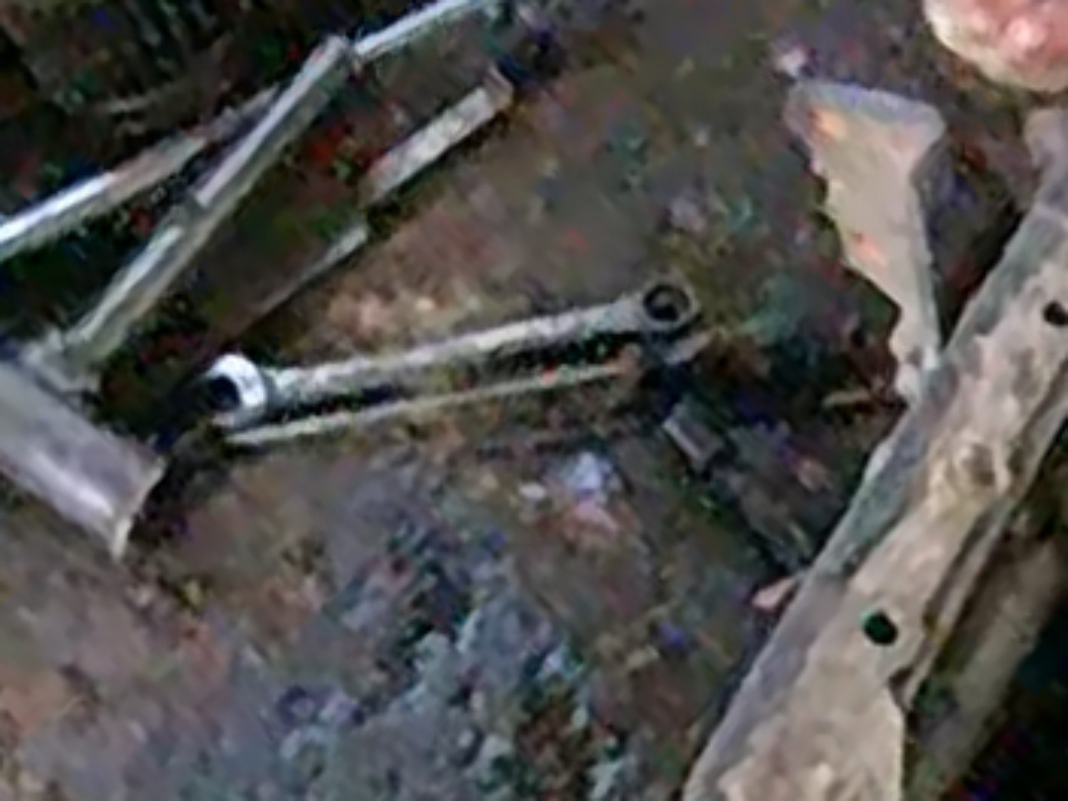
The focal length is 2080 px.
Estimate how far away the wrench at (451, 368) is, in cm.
90.6
